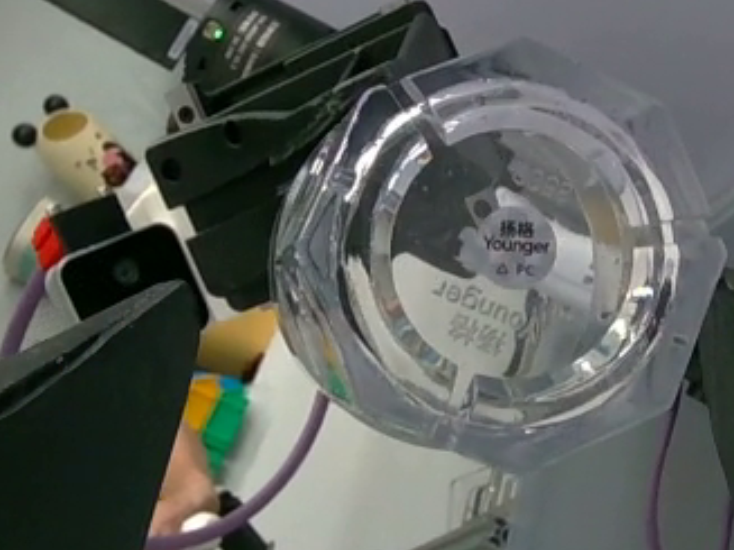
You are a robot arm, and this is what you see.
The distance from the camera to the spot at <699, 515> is 25.3 inches.
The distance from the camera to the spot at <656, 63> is 28.4 inches.
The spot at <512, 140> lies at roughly 5.1 inches from the camera.
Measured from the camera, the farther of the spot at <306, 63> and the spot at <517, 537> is the spot at <517, 537>.
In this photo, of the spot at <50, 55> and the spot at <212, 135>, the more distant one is the spot at <50, 55>.
